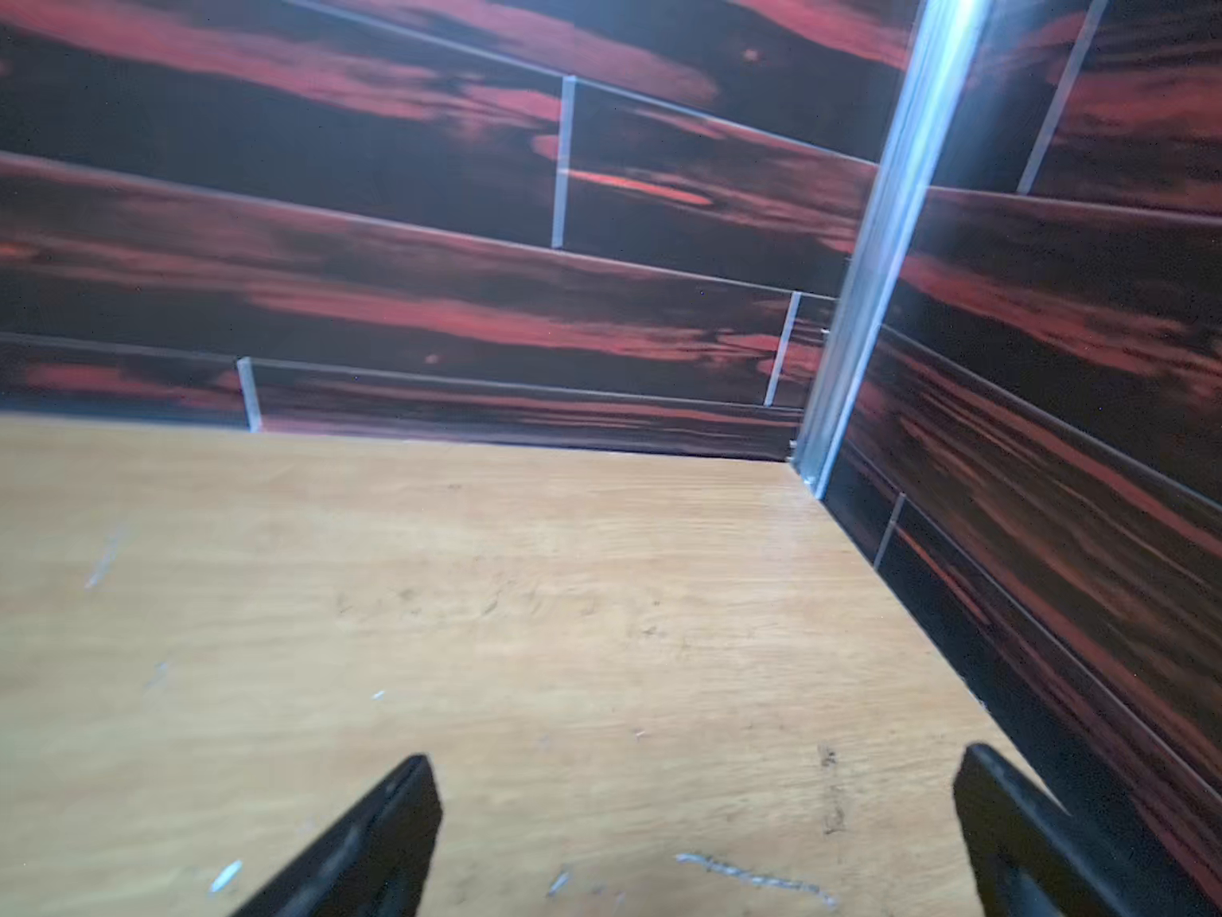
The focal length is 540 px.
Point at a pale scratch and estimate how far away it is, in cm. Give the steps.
Position in the image: (689, 857)
Endpoints: (681, 854), (835, 900)
Apparent size = sqrt((835 - 681)^2 + (900 - 854)^2) = 161 px
Physical size: about 6.3 cm
Distance = focal length * physical size / apparent size = 540 * 6.3 / 161 = 21.1 cm
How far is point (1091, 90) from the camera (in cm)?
32.6
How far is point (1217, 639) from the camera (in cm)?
25.5
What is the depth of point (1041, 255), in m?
0.35
